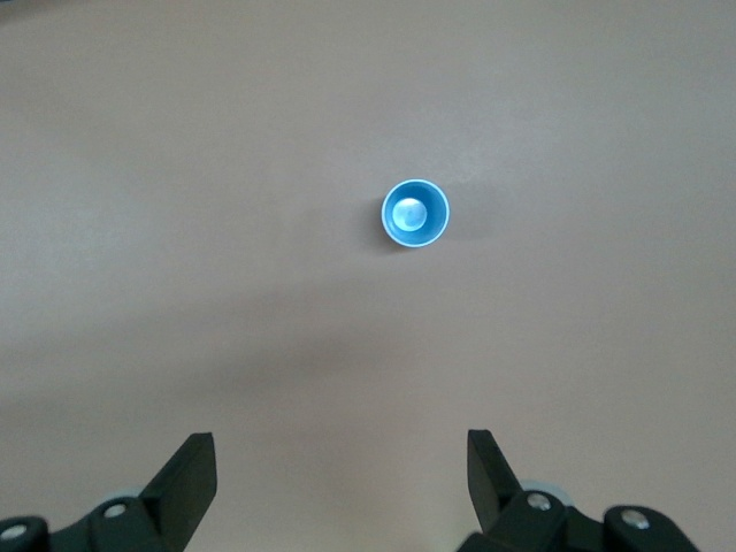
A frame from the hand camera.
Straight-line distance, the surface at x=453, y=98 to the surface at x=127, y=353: 60.4cm.
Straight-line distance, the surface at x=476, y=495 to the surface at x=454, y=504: 62.5cm.
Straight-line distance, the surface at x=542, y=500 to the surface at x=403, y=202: 53.1cm.
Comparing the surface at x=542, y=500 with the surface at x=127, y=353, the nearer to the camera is the surface at x=542, y=500.
